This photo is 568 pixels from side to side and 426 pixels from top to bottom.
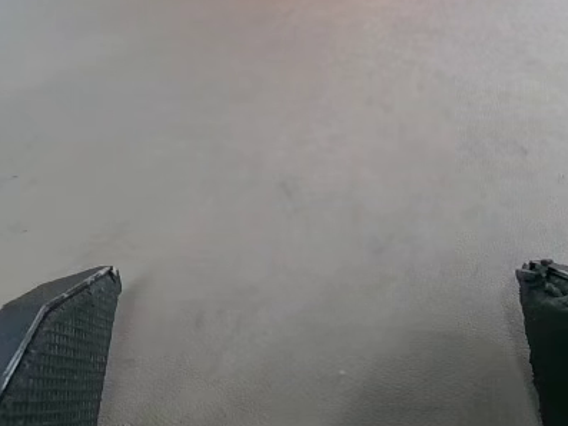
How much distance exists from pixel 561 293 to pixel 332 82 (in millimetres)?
92

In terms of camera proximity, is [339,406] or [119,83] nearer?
[339,406]

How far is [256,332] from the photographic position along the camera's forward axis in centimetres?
10.4

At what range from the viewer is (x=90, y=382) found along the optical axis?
80mm

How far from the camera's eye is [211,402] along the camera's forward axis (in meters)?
0.095

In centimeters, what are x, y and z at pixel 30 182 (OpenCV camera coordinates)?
(-6.1, -0.7, 13.5)

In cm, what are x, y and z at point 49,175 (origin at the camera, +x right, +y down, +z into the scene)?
(-5.7, -0.9, 13.7)

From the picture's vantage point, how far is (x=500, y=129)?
0.462 ft

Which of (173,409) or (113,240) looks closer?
(173,409)

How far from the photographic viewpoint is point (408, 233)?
119mm

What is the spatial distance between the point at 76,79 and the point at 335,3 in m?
0.087

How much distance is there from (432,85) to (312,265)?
7.1cm

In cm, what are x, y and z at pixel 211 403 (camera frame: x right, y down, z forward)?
(-1.2, 3.3, 9.5)

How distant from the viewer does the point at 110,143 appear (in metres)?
0.144

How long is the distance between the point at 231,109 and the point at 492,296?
0.082 meters

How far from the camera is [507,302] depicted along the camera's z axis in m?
0.106

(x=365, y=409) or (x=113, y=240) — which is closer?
(x=365, y=409)

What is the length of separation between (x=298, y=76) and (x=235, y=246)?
2.56 inches

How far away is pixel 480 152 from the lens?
0.136m

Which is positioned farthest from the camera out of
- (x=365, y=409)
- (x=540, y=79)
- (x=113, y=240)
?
(x=540, y=79)

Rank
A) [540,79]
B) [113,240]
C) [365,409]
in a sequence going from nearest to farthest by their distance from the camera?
[365,409]
[113,240]
[540,79]

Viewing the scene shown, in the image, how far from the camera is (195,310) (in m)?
0.107

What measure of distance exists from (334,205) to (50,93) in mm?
93
